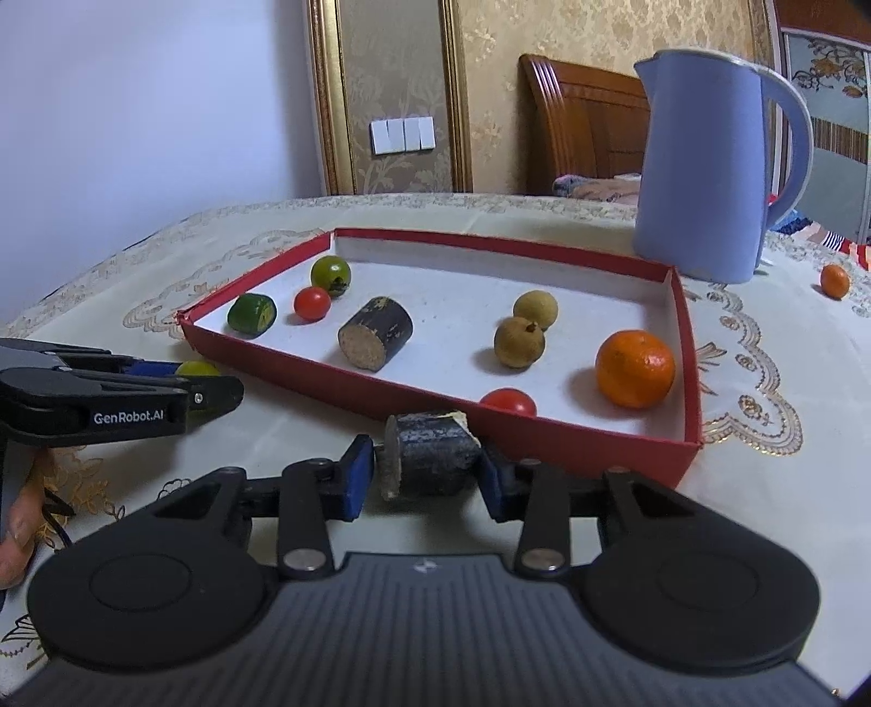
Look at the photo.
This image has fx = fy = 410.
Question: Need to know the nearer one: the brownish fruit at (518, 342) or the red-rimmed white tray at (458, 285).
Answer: the brownish fruit

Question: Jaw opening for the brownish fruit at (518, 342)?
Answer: 1.1 in

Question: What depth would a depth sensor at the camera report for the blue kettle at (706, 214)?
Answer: 12.0 in

